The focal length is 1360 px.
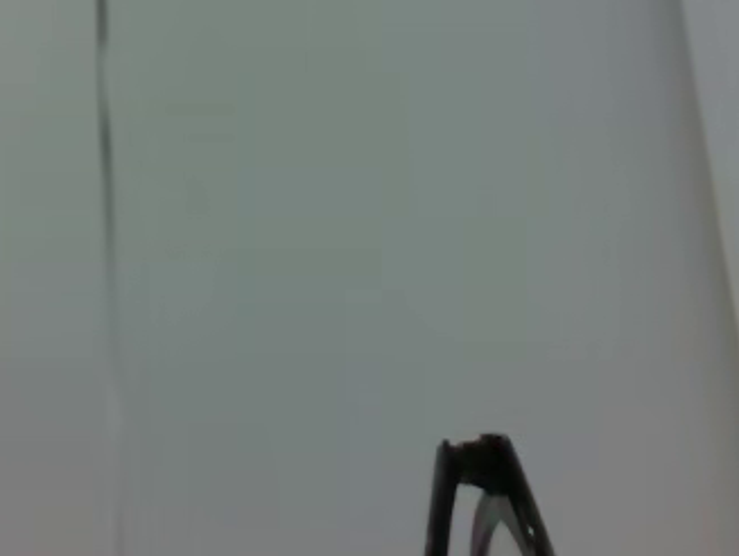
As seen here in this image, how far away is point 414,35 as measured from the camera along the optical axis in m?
0.67

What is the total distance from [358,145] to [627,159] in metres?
0.14

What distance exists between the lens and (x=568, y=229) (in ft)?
2.24

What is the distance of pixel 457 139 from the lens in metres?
0.67

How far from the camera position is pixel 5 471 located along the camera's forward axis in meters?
0.59

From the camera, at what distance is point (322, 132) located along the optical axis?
2.149 ft

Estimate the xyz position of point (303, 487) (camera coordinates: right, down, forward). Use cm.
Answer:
(-3.0, 9.4, 62.7)

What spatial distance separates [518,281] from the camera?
67.1 centimetres

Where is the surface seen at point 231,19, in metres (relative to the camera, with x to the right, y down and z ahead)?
(-0.066, -0.125, 0.649)

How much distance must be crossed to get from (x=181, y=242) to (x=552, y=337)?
185mm

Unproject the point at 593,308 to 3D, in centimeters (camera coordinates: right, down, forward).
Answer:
(10.8, 1.4, 68.0)

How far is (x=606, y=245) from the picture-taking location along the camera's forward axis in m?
0.69

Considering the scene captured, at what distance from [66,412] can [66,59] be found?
0.16m

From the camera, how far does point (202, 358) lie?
24.59 inches

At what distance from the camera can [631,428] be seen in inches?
26.62

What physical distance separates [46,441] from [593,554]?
25.7 centimetres

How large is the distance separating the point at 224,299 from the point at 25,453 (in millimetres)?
112

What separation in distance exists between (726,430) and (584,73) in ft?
0.61
